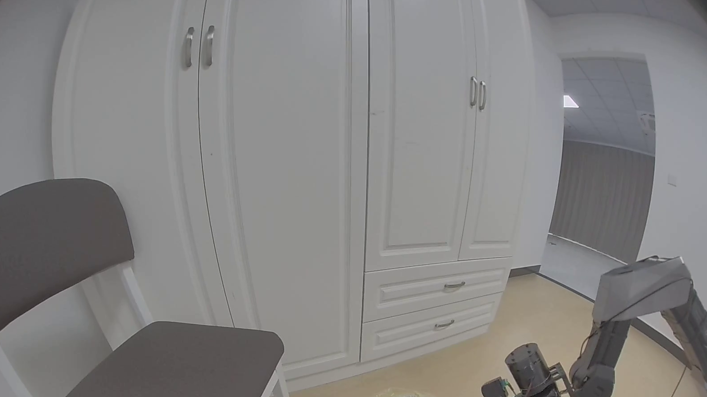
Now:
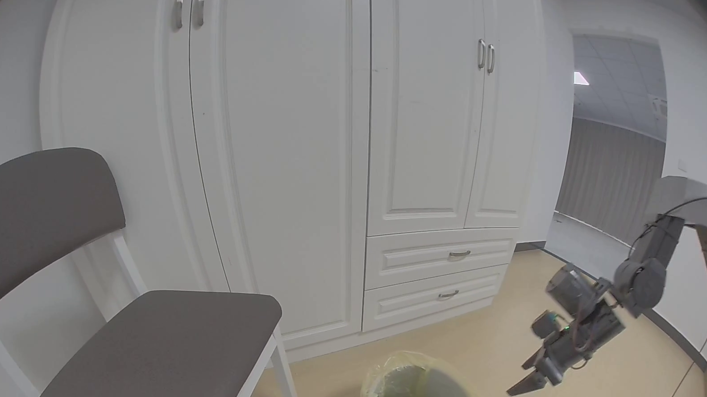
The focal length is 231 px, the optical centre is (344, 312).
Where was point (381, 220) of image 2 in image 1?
[379, 256]
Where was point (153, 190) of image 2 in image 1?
[162, 224]
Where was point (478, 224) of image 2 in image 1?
[471, 256]
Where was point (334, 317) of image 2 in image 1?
[333, 348]
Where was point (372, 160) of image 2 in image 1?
[370, 200]
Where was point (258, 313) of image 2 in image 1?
[261, 349]
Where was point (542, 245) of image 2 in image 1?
[537, 269]
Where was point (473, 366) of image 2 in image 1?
[470, 393]
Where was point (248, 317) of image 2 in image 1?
[252, 354]
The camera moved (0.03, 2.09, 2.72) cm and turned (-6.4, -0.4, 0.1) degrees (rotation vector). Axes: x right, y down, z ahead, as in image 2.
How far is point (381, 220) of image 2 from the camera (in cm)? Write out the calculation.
Same point in image 1: (379, 256)
Lens distortion: small
Corrected for the turn = (379, 256) rotated by (6.4, 0.4, -0.1) degrees = (382, 228)
Disparity in y = 228 - 220 = 8 px, too small to triangulate
Depth ~ 63.4 cm
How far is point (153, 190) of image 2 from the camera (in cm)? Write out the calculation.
Same point in image 1: (162, 224)
Lens distortion: too large to triangulate
Depth ~ 37.9 cm
